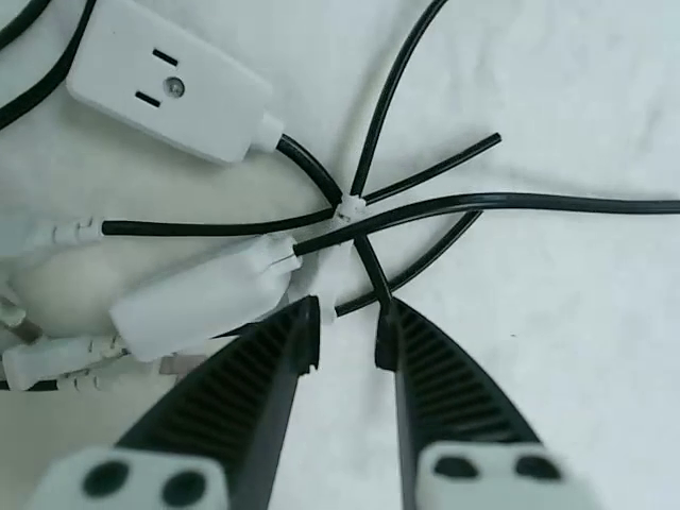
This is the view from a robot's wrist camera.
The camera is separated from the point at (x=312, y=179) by 0.15 meters.
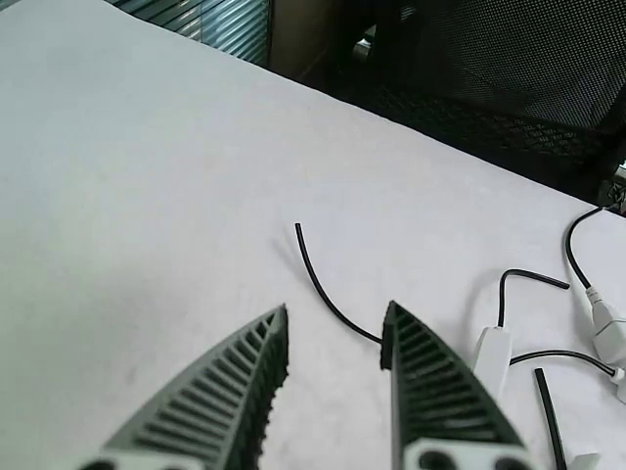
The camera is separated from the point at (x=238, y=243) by 0.34 meters.
